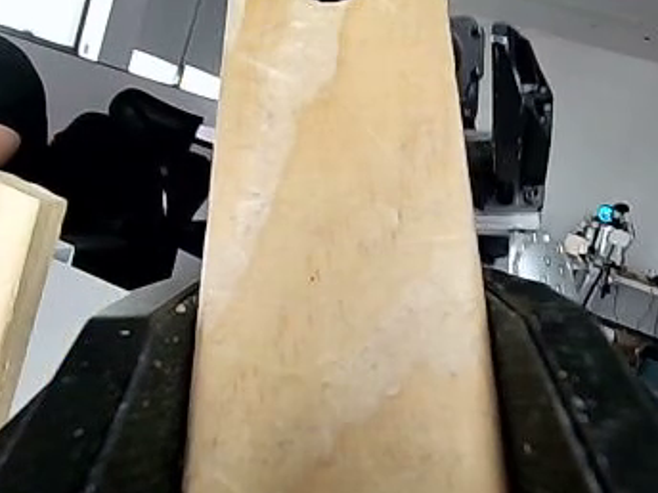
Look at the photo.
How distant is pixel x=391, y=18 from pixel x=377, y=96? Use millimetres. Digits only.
13
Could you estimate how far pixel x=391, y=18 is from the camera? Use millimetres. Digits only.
82
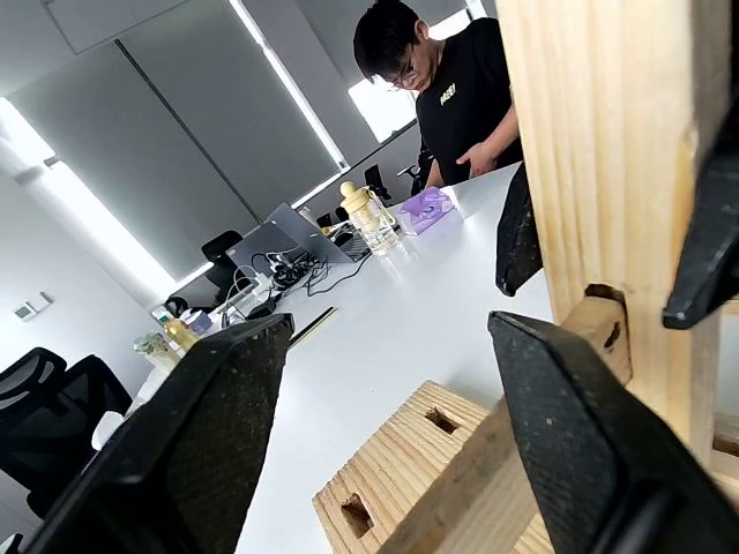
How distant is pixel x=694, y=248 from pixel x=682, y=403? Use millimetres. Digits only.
58
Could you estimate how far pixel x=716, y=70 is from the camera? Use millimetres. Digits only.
68
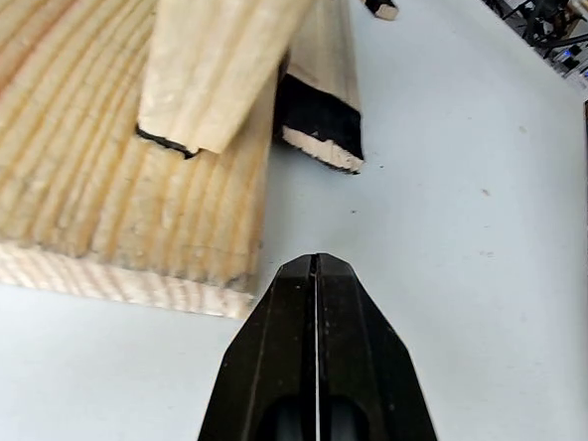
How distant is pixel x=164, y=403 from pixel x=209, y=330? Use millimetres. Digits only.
22
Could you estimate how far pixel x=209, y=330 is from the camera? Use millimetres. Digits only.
91
